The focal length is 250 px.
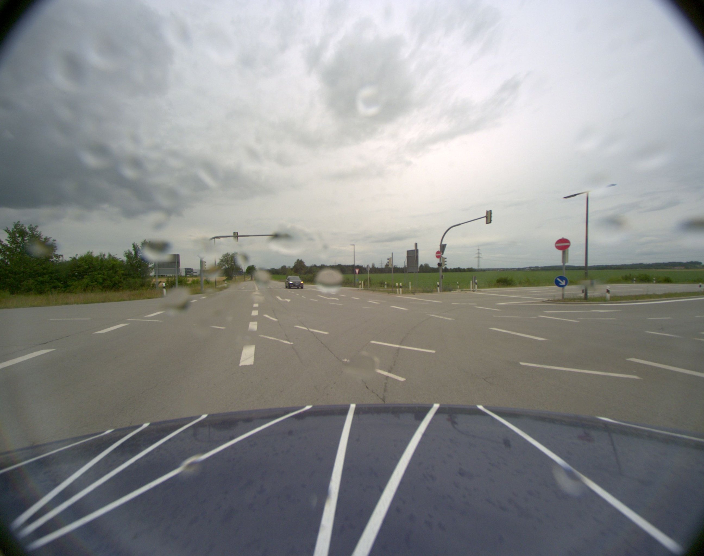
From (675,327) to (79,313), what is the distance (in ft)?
77.5

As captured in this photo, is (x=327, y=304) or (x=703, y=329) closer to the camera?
(x=703, y=329)

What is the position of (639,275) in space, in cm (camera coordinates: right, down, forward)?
(5727, -111, 4943)

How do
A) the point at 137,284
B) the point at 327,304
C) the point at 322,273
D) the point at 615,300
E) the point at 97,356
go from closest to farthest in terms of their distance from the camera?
the point at 97,356 < the point at 327,304 < the point at 615,300 < the point at 137,284 < the point at 322,273

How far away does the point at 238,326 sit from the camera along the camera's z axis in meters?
8.32

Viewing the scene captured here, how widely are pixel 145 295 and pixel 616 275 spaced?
71.9 metres

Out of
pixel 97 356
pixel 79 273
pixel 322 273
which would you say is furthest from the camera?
pixel 322 273

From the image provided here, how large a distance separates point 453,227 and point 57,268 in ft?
119

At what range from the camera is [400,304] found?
14.8 metres

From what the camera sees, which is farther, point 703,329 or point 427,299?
point 427,299

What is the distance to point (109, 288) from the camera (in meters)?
25.8

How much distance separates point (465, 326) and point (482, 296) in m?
13.7

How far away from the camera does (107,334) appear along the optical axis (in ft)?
23.5

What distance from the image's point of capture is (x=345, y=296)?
20252 millimetres

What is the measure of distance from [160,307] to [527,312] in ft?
61.1

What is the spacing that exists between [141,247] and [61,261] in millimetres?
6385

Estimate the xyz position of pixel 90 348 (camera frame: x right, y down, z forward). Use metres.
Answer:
(-6.16, 1.58, 5.79)

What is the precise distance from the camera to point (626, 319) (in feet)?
32.8

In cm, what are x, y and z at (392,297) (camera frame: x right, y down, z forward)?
(301, 131, 1894)

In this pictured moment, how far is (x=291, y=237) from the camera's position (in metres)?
28.0

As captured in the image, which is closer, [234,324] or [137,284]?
[234,324]

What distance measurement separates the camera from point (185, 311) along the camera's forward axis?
1184cm

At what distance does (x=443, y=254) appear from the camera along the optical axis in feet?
78.1
